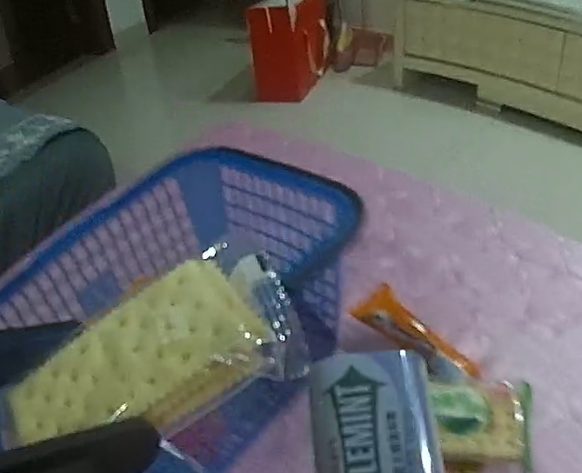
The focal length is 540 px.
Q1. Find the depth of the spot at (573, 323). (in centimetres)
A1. 37.8 cm

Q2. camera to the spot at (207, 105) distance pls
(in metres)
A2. 1.884 m

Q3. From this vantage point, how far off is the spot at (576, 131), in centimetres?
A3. 146.2 cm

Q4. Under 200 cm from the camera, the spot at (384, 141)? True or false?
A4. true

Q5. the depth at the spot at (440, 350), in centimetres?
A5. 34.6 cm

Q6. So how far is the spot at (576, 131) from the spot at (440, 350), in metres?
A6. 1.413 m

